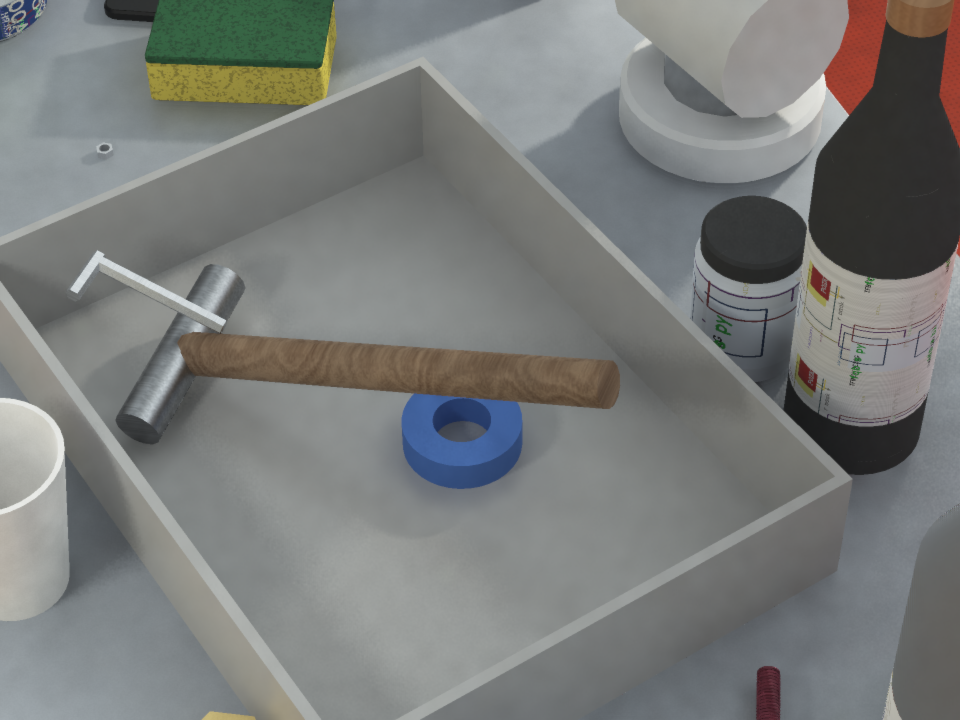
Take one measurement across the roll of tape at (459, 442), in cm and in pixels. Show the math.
Actual span ≈ 6.4 cm
Edges: (402, 438), (521, 448)
Apparent span = √((521 - 402)² + (448 - 438)²) = 119 px
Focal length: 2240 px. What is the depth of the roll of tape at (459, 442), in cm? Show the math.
Depth = focal length · actual span / apparent span = 2240 · 6.4 / 119 = 120.5 cm
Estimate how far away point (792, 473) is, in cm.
115.9
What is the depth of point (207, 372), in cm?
123.7
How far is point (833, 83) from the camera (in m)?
2.871
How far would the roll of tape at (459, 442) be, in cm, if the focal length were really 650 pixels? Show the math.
Depth = focal length · actual span / apparent span = 650 · 6.4 / 119 = 35.0 cm
